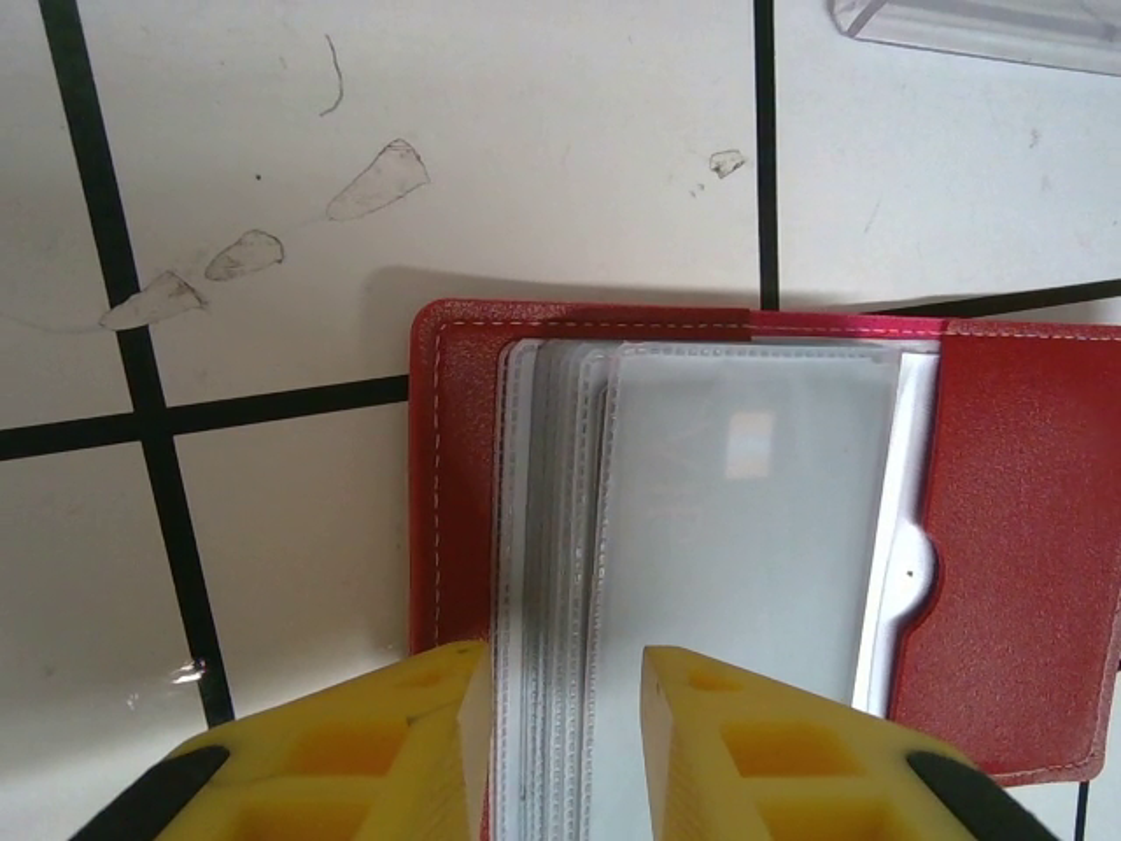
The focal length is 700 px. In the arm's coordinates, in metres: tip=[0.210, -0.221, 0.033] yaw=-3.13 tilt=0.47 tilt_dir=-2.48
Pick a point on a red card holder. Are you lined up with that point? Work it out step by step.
Red card holder: at (1025, 528)
Going straight down, the gripper lands at: (529, 627)
Gap right in the picture ~ 0.109 m
Gap up in the picture ~ 0.003 m
Picture right, in the arm's axes = (cos(yaw), sin(yaw)) = (cos(-3.13), sin(-3.13)) = (-1.000, -0.012)
Picture up, in the arm's axes = (-sin(yaw), cos(yaw)) = (0.012, -1.000)
Move = gap right * picture right + gap up * picture up = 0.109 * (-1.000, -0.012) + 0.003 * (0.012, -1.000) = (-0.109, -0.004) m
New position = tip + move = (0.210, -0.221) + (-0.109, -0.004) = (0.101, -0.225) m
Distance to move = sqrt((-0.109)**2 + (-0.004)**2) = 0.109 m
Lined up (within 0.02 m)? 0.109 >= 0.02, so no
